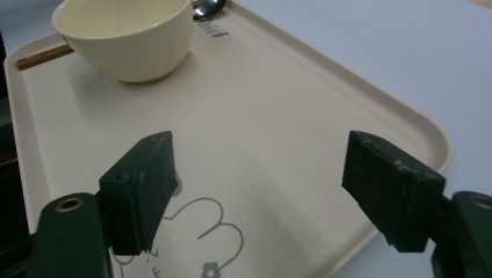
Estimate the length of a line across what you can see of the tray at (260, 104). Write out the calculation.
Physical size ≈ 29.9 cm
Opposite edges: (22, 179), (424, 117)
Apparent size = √((424 − 22)² + (179 − 117)²) = 407 px
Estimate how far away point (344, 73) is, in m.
0.230
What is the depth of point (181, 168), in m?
0.188
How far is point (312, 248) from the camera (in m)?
0.147
